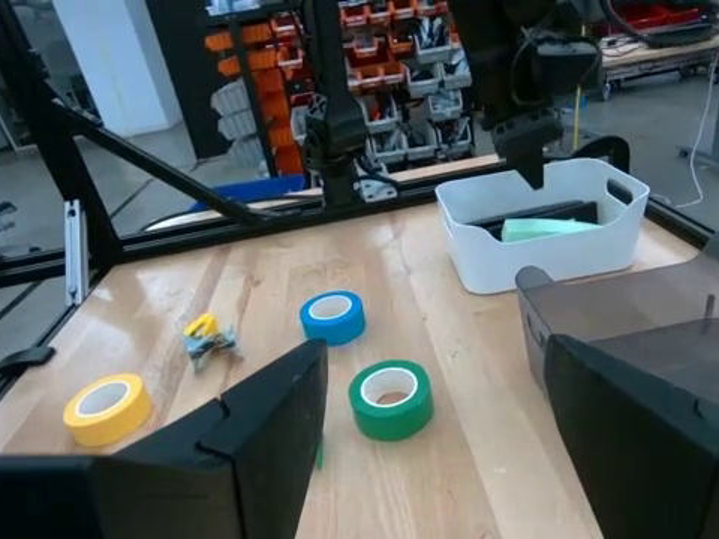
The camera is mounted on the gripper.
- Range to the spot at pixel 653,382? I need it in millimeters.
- 77 mm
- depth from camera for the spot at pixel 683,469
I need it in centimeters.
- 6.0 cm
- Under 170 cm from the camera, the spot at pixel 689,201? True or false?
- false
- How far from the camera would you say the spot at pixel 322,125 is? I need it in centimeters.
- 66.7 cm
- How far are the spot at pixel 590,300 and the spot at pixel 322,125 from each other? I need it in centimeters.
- 43.7 cm
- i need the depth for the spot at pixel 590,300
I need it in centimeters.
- 37.0 cm
